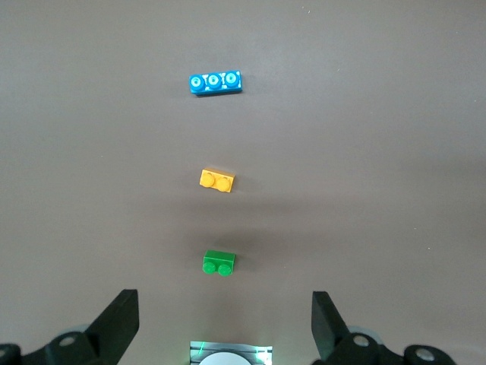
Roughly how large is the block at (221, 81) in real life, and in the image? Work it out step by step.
Physical size ≈ 9.4 cm
Edge pixels: (189, 85), (240, 80)
Apparent size = √((240 − 189)² + (85 − 80)²) = 51 px
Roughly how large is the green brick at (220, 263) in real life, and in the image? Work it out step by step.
Physical size ≈ 6.1 cm
Edge pixels: (204, 261), (233, 265)
Apparent size = √((233 − 204)² + (265 − 261)²) = 29 px
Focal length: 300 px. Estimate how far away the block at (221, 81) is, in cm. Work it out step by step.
Distance = focal length × physical size ÷ apparent size = 300 × 9.4 ÷ 51 = 55.3 cm
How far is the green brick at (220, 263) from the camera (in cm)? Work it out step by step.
Distance = focal length × physical size ÷ apparent size = 300 × 6.1 ÷ 29 = 63.1 cm
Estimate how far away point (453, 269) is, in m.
0.628
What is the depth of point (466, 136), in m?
0.573
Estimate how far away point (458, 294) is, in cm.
63.9
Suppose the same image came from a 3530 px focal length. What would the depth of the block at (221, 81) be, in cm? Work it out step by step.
Distance = focal length × physical size ÷ apparent size = 3530 × 9.4 ÷ 51 = 650.6 cm
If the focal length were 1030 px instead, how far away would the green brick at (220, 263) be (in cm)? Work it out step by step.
Distance = focal length × physical size ÷ apparent size = 1030 × 6.1 ÷ 29 = 216.7 cm
